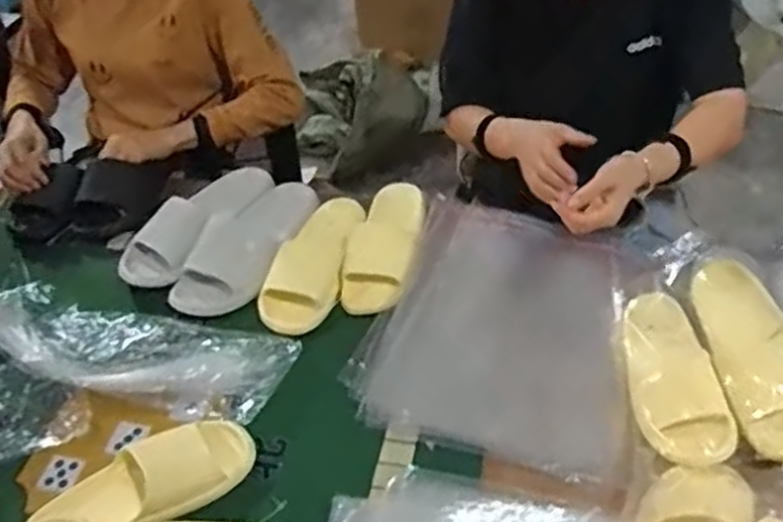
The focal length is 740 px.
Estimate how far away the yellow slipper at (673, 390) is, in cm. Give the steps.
Edge pixels: (637, 296), (706, 468)
Actual span parallel to the image plane ≈ 22.2 cm
Apparent span = √((706 - 637)² + (468 - 296)²) = 185 px
Distance from the camera = focal length · actual span / apparent span = 740 · 22.2 / 185 = 88.8 cm
